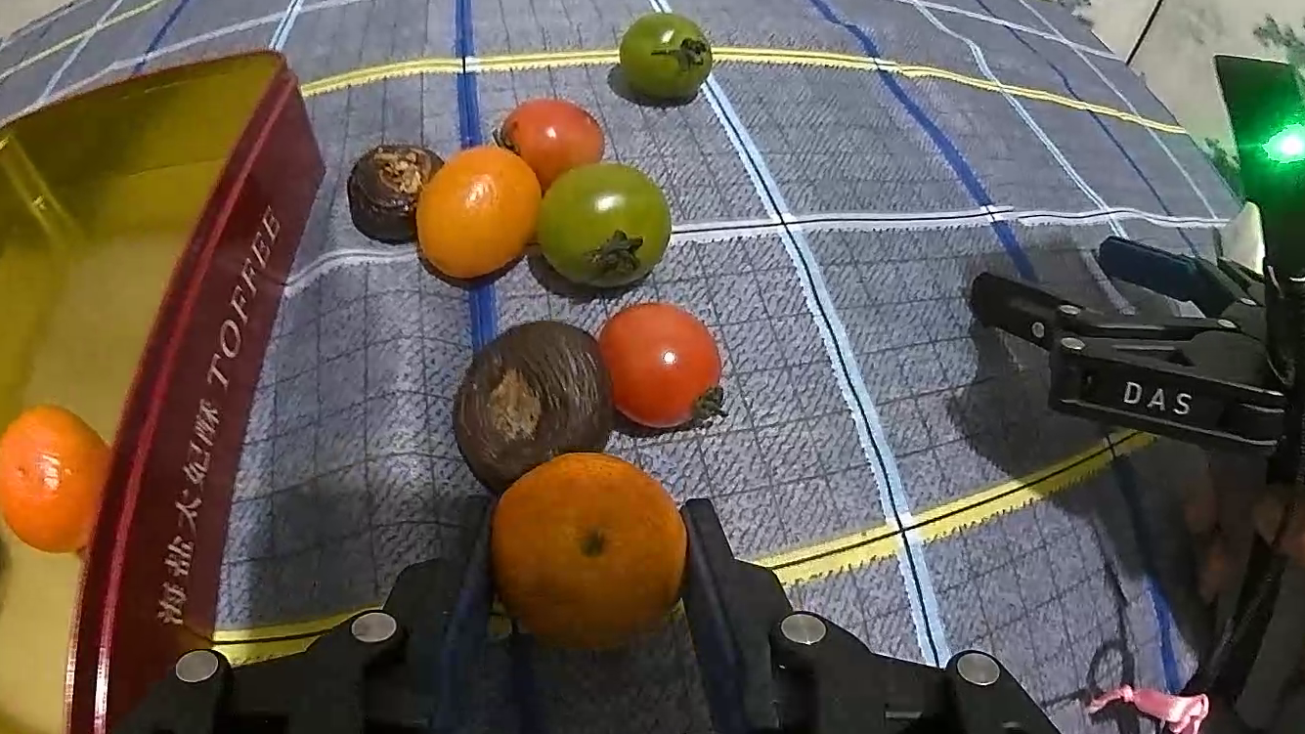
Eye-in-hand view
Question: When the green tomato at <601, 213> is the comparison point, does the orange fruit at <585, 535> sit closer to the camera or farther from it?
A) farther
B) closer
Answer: B

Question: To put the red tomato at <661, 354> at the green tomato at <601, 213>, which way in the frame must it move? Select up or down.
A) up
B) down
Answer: A

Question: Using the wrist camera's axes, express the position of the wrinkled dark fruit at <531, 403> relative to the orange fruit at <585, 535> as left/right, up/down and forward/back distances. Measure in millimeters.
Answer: left: 12 mm / up: 20 mm / forward: 33 mm

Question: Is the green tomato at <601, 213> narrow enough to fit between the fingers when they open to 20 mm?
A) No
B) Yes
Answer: A

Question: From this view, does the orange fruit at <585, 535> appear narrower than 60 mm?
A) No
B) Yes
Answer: B

